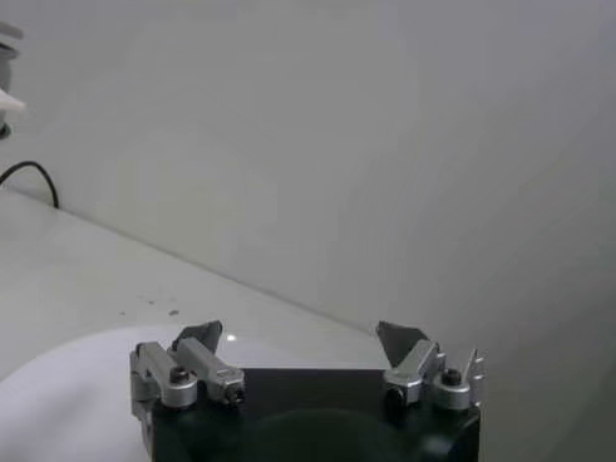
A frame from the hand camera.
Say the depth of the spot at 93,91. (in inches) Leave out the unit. 23.1
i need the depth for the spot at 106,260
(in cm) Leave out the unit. 51.8
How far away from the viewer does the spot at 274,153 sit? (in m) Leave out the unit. 0.570
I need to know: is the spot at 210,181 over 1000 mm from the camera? No.
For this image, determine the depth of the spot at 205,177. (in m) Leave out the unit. 0.589
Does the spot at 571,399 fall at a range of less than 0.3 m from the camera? No.
